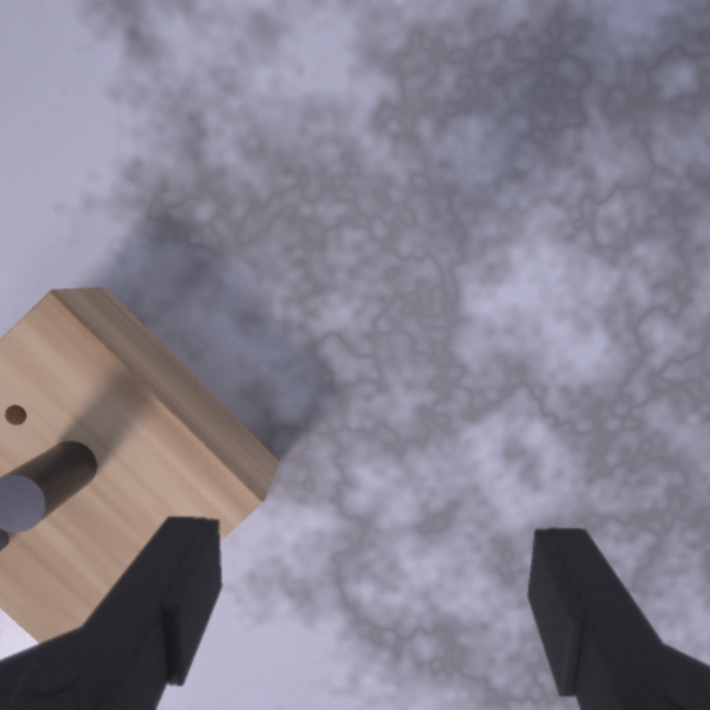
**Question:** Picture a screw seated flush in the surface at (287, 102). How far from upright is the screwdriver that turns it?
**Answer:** 0 deg.

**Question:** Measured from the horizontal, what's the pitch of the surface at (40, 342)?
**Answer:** 0 deg.

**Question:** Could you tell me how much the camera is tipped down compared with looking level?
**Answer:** 83 deg.

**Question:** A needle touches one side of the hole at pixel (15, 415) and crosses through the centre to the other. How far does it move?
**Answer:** 0.5 centimetres.

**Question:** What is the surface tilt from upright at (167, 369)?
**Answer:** 0 deg.

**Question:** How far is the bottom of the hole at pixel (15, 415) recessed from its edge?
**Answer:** 0.8 centimetres.

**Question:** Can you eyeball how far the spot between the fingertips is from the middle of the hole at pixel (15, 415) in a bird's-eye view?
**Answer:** 8.1 centimetres.

